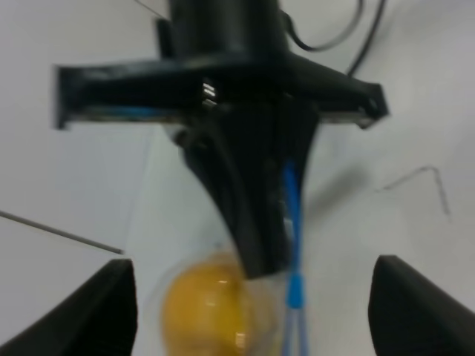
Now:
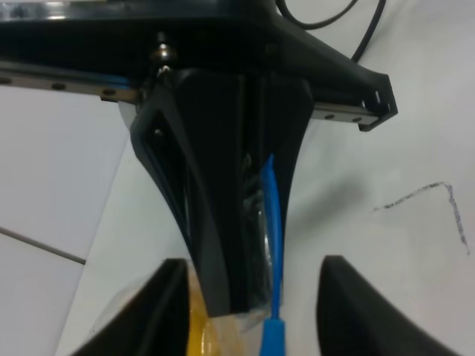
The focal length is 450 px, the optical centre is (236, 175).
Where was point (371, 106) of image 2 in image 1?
[367, 109]
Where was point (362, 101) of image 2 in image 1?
[359, 107]
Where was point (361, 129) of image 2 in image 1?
[360, 128]
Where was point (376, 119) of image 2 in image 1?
[372, 119]
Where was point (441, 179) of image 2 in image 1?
[429, 162]
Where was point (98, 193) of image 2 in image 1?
[129, 190]
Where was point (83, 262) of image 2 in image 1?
[121, 252]
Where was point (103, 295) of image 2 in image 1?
[143, 279]
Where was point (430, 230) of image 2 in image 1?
[420, 205]
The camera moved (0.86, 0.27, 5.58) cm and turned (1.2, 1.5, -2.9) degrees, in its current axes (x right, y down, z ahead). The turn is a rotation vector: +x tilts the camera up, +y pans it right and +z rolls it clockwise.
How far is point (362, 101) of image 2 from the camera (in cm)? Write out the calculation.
Match in image 1: (359, 107)
Lens distortion: small
Without the rotation = (359, 107) rotated by (-1.2, -1.5, 2.9) degrees = (349, 123)
Disparity in y = 123 − 101 = 22 px
Pixels from centre = 123 − 175 = -52 px
Depth = (focal length × move down − pixels from centre × move ahead) / disparity = (450 × 0.27 − (-52) × 5.58) / 22 = (121.5 − (-290.16)) / 22 = 411.66 / 22 = 18.7 cm
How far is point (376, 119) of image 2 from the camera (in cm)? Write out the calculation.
Match in image 1: (372, 119)
Lens distortion: small
Without the rotation = (372, 119) rotated by (-1.2, -1.5, 2.9) degrees = (361, 136)
Disparity in y = 136 − 119 = 17 px
Pixels from centre = 136 − 175 = -39 px
Depth = (focal length × move down − pixels from centre × move ahead) / disparity = (450 × 0.27 − (-39) × 5.58) / 17 = (121.5 − (-217.62)) / 17 = 339.12 / 17 = 19.9 cm
